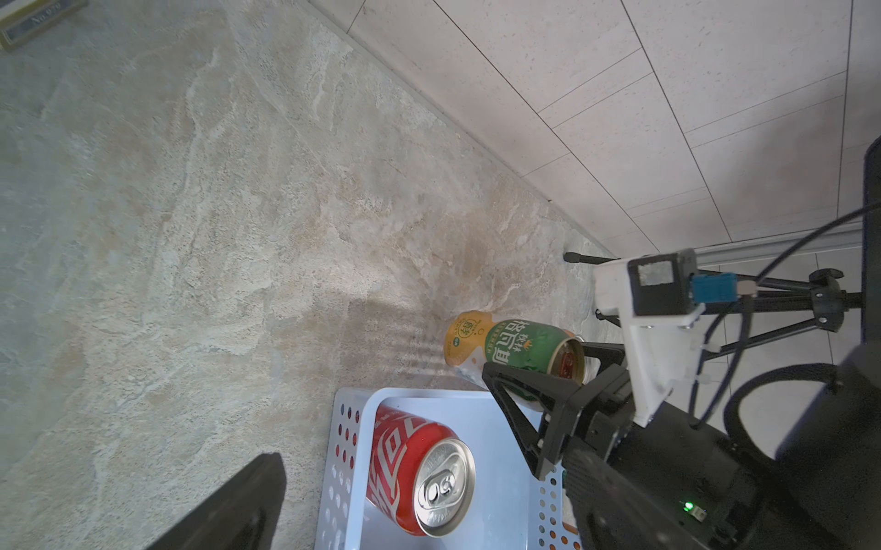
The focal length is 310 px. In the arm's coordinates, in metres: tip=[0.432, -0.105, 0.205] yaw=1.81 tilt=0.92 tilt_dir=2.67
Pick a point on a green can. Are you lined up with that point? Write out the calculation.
Green can: pixel (512, 349)
Where the gripper would land, going straight down: (266, 394)
Offset right in the image ≈ 0.148 m
Offset up in the image ≈ 0.031 m
Image right, in the arm's axes = (cos(yaw), sin(yaw)) = (cos(1.81), sin(1.81)) = (-0.237, 0.972)
Image up, in the arm's axes = (-sin(yaw), cos(yaw)) = (-0.972, -0.237)
Move = offset right × image right + offset up × image up = 0.148 × (-0.237, 0.972) + 0.031 × (-0.972, -0.237) = (-0.065, 0.137) m
Goal = tip + move = (0.432, -0.105) + (-0.065, 0.137) = (0.367, 0.032) m
Distance to move = √((-0.065)² + 0.137²) = 0.152 m
Lined up (within 0.02 m)? 0.152 ≥ 0.02, so no
